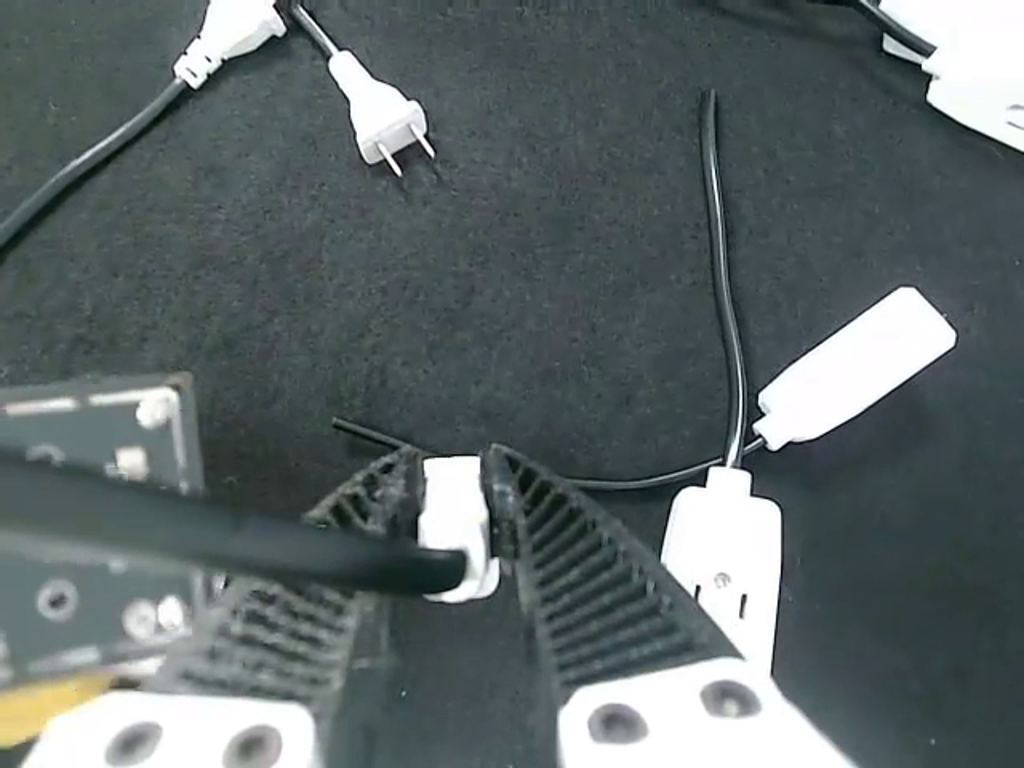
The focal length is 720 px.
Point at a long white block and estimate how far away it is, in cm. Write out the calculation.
Location: (856, 367)
Endpoints: (824, 339), (871, 404)
Apparent size = √((871 - 824)² + (404 - 339)²) = 80 px
Real size ≈ 2.1 cm
Distance = focal length · real size / apparent size = 720 · 2.1 / 80 = 18.9 cm
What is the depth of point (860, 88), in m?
0.250
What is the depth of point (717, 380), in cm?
22.6
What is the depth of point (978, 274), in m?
0.233
